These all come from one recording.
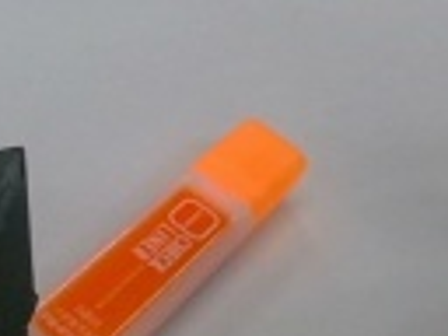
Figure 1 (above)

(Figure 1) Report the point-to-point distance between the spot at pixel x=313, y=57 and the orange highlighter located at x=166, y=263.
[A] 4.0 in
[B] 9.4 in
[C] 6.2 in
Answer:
C
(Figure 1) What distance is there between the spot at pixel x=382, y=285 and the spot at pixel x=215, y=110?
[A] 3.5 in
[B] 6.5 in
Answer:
A
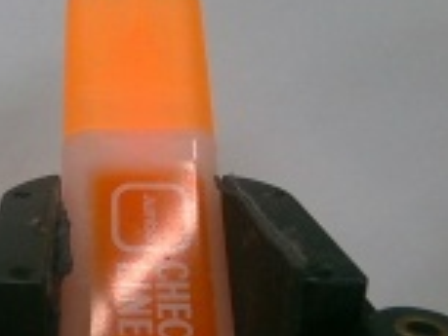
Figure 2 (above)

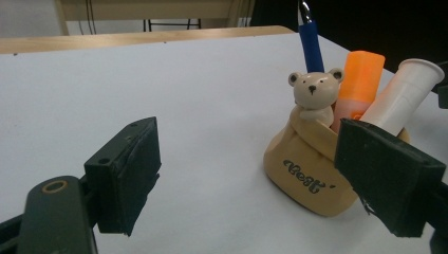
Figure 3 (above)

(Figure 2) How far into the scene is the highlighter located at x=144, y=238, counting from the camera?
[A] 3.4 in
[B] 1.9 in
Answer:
A
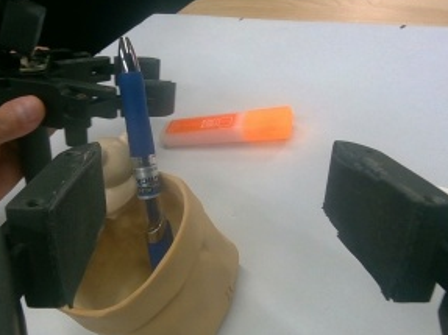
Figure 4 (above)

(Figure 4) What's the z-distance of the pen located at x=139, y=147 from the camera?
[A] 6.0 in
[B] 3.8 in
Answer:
A
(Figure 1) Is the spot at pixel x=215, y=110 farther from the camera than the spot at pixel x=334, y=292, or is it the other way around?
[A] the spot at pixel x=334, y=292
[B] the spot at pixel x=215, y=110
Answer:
B
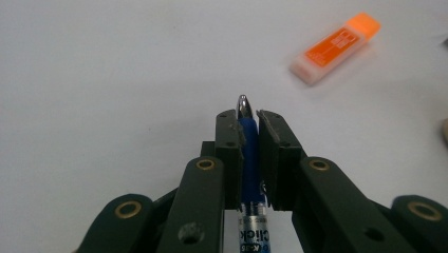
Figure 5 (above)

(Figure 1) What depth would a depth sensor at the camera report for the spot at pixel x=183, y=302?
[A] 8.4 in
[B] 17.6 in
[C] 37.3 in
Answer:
A
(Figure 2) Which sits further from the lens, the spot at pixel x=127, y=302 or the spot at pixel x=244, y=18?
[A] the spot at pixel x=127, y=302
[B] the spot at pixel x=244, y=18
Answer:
B
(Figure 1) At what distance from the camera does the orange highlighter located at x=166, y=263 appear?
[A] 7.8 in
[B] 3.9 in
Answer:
A
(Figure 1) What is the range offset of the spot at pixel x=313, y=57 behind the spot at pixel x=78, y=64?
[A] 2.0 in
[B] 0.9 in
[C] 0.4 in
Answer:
A
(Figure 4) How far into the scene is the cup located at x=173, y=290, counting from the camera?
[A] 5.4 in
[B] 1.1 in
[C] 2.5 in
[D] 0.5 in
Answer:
A
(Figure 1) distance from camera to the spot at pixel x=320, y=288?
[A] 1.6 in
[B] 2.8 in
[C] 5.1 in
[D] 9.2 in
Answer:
D
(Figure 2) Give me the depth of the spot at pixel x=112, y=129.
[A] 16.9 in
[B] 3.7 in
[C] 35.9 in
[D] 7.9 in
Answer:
B
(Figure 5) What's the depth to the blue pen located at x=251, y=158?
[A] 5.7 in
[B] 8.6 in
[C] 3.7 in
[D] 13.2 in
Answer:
C
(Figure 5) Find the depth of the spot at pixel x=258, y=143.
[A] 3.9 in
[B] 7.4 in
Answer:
A
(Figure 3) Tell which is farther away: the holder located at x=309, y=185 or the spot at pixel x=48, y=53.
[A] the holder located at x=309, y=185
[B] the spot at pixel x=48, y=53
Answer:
B
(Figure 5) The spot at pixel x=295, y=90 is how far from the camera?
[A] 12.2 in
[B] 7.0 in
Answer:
B
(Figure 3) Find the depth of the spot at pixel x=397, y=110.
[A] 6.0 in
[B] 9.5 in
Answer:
A
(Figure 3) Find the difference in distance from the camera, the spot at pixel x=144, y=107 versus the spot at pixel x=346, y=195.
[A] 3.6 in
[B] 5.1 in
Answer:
A
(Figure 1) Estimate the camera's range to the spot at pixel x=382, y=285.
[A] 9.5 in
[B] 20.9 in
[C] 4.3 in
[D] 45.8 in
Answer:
A
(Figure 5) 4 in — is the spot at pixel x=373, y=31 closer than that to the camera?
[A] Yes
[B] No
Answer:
B
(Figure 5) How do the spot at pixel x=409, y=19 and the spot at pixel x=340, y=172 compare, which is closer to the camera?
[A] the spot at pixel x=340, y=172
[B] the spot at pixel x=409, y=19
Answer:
A
